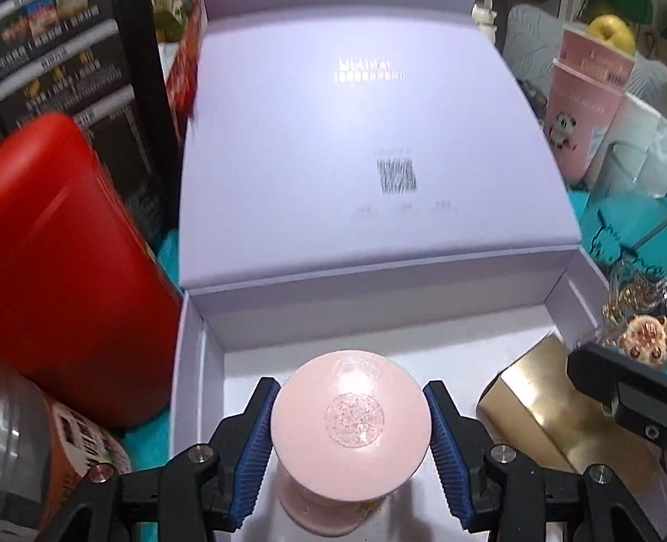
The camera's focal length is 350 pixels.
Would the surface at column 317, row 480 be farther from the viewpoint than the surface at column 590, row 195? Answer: No
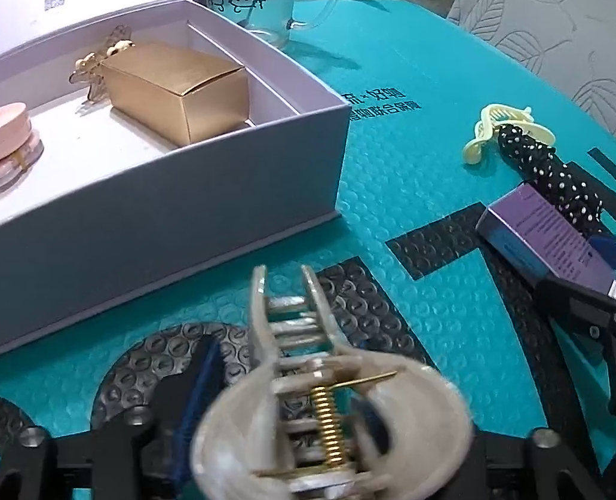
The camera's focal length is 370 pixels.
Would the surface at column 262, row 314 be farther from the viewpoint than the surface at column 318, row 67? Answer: No
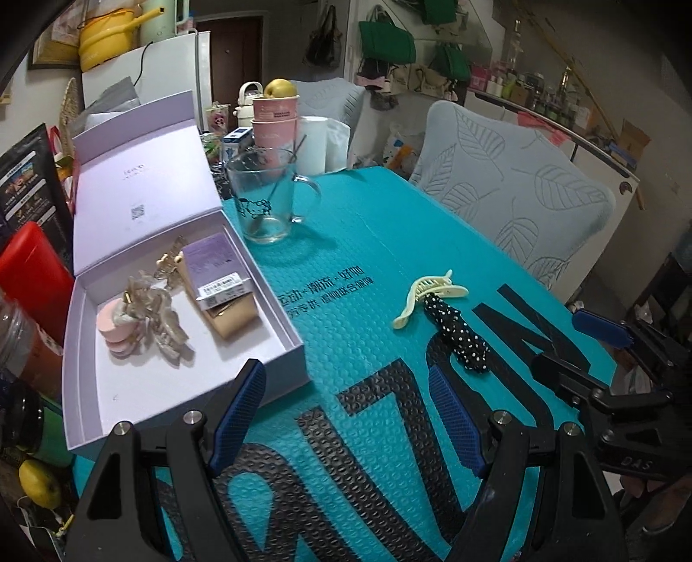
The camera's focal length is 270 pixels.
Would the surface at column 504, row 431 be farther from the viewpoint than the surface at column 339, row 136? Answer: No
